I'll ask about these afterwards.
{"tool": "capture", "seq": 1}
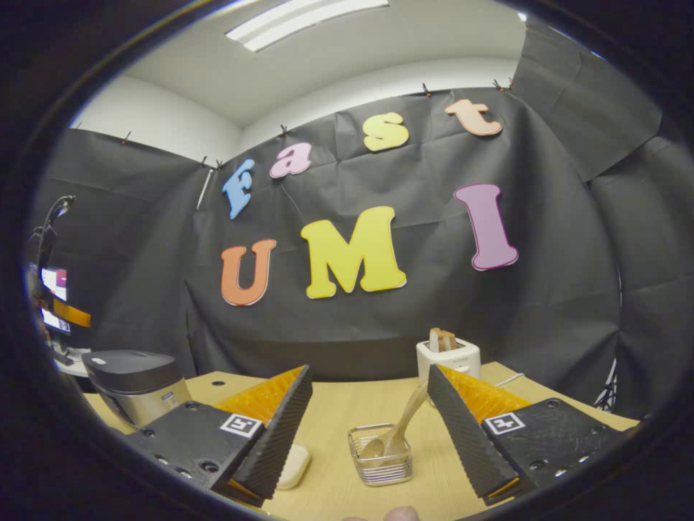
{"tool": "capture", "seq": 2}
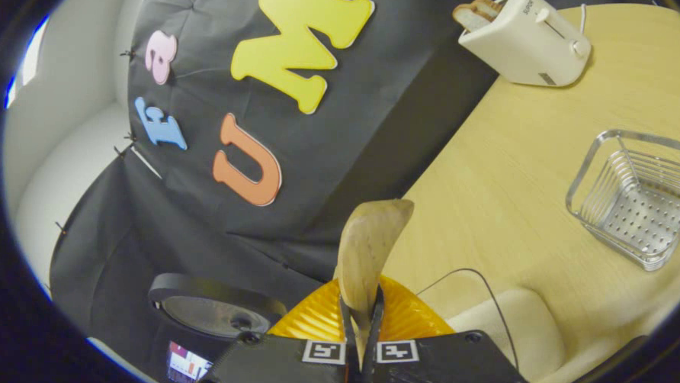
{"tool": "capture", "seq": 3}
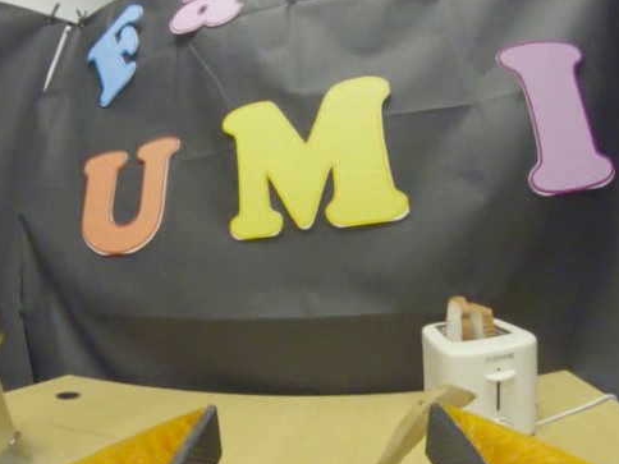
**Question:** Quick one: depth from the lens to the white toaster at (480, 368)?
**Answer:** Looks like 435 millimetres.

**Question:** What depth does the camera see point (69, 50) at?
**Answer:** The camera is 1234 millimetres from point (69, 50).

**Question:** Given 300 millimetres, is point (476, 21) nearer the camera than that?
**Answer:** no

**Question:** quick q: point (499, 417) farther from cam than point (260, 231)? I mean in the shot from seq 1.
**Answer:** no

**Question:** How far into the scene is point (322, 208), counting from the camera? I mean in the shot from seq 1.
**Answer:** Depth: 897 millimetres.

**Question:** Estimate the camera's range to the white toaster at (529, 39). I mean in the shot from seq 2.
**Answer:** 220 millimetres.

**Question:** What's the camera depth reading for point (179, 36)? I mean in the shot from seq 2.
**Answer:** Looks like 548 millimetres.

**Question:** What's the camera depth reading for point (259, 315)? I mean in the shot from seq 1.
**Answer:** That's 872 millimetres.

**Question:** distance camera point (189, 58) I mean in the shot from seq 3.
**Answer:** That's 972 millimetres.

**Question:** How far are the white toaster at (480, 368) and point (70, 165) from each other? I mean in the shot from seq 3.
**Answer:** About 1182 millimetres.

